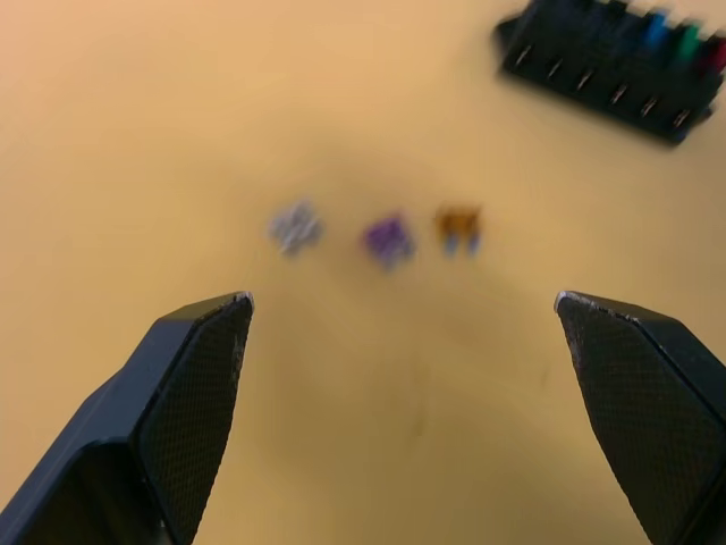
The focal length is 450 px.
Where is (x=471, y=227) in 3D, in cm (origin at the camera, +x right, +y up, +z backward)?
(4.9, 1.9, -19.9)

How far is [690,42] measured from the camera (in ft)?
0.673

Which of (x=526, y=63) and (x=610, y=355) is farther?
(x=526, y=63)

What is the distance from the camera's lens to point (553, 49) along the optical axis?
216 mm

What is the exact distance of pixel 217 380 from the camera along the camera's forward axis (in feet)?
0.262

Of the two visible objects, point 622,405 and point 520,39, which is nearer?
point 622,405

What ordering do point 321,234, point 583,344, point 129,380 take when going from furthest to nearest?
point 321,234, point 583,344, point 129,380

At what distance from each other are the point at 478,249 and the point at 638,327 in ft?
0.393

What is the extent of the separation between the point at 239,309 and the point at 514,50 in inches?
7.88

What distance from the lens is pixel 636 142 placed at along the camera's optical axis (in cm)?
22.7

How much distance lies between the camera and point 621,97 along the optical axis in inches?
8.48

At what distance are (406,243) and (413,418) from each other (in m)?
0.079

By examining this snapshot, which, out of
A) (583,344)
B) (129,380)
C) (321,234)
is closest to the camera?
(129,380)

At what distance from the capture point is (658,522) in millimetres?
69

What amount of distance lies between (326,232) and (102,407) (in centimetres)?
14.4

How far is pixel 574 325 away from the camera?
0.310 ft

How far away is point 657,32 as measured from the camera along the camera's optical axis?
207 millimetres

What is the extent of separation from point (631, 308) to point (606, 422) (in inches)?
0.87

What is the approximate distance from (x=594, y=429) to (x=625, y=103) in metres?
0.192

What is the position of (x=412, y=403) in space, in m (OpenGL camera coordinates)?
(0.017, -0.043, -0.146)

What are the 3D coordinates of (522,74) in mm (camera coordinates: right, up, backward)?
(82, 100, -225)

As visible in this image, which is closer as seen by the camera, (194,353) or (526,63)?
(194,353)

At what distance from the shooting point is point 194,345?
0.071m
